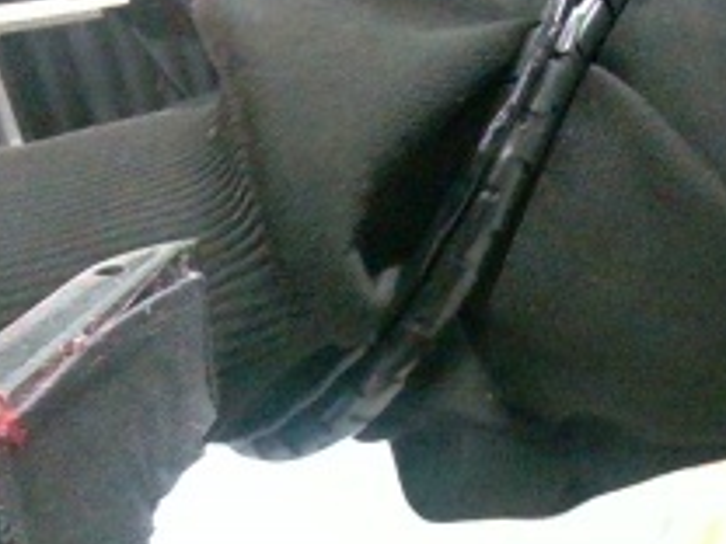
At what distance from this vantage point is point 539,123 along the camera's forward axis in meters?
0.131

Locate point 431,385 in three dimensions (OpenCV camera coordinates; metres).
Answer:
(0.014, 0.022, 0.146)

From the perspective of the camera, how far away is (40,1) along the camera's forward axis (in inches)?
55.75

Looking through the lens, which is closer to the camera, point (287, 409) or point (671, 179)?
point (671, 179)

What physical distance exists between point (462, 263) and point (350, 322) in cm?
2.2

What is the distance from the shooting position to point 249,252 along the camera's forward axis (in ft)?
0.415

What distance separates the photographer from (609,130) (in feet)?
0.425

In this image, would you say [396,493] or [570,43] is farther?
[396,493]

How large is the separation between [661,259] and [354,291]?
5.4 cm

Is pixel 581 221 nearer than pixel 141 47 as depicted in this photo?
Yes

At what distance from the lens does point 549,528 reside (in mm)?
236

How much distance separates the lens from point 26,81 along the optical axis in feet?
5.392

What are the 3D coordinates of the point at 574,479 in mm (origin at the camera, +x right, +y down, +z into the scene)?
(44, 43, 154)

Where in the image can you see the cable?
(504, 183)

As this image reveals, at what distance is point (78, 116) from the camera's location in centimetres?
173.0

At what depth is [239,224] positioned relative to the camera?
0.128 meters

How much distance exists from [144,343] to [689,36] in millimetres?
105
